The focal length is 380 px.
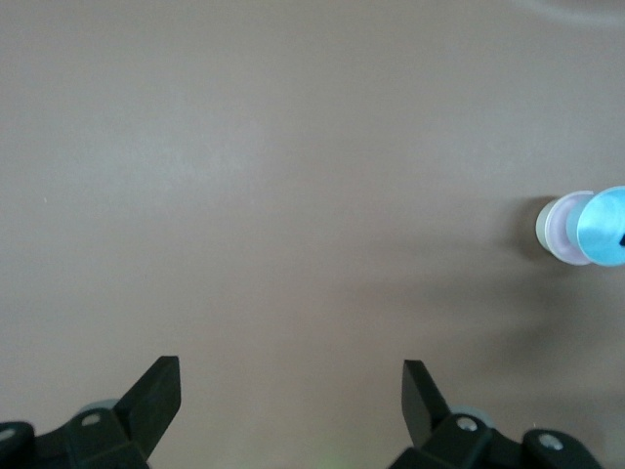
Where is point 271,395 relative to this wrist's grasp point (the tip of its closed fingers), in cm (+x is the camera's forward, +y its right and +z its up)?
(52.2, -6.9, -22.2)

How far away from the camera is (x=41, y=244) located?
643mm

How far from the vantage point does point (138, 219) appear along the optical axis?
0.643 meters

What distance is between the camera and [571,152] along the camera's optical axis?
25.62 inches

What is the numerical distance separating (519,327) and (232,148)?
600 millimetres

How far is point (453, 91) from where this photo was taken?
0.634 meters

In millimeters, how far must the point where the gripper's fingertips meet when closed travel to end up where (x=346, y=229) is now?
501

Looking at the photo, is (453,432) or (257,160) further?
(257,160)

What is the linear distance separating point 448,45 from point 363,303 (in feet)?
1.506

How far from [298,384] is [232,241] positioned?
28.4 centimetres

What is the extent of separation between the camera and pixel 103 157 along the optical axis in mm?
629

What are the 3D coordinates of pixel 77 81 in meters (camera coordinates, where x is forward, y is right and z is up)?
(0.614, -0.390, 0.257)

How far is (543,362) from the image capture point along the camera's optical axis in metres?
0.692

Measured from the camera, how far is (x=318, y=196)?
64.7 centimetres

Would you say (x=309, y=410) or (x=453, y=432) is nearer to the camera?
(x=453, y=432)

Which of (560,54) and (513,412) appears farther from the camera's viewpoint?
(513,412)

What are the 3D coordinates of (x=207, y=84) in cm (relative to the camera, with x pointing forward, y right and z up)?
(62.0, -17.8, 25.4)

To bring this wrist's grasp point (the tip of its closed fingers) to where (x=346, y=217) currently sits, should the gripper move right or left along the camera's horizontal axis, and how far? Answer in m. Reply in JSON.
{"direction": "right", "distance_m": 0.063}

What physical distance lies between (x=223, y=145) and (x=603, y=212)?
1.941 ft

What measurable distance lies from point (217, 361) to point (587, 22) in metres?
0.856

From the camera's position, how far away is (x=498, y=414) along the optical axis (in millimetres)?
701

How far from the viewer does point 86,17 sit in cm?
60.3

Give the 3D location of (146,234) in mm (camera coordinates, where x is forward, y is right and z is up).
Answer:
(646, -289, 6)

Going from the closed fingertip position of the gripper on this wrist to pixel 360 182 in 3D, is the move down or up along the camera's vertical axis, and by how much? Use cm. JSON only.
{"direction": "up", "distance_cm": 15.8}

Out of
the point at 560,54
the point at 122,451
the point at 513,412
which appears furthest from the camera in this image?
the point at 513,412

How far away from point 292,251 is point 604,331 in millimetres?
591

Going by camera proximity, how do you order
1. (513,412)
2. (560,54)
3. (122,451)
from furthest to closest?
(513,412), (560,54), (122,451)
